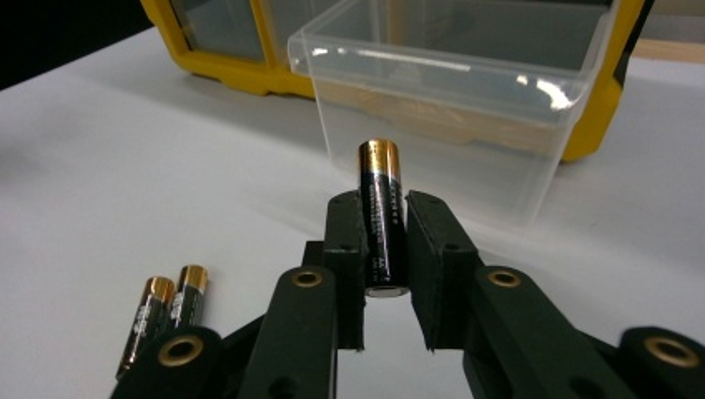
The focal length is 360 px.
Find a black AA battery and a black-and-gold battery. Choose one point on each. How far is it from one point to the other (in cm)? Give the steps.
Black AA battery: pixel (379, 180), depth ~ 12.4 cm
Black-and-gold battery: pixel (187, 305), depth ~ 17.4 cm
Offset across the image ~ 10.7 cm
Depth offset = 17.4 - 12.4 = 5.0 cm
Total distance = sqrt(offset across the image**2 + depth offset**2) = sqrt(10.7**2 + 5.0**2) = 11.8 cm
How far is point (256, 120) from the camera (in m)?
0.31
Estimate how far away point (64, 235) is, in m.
0.23
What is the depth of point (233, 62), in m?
0.34
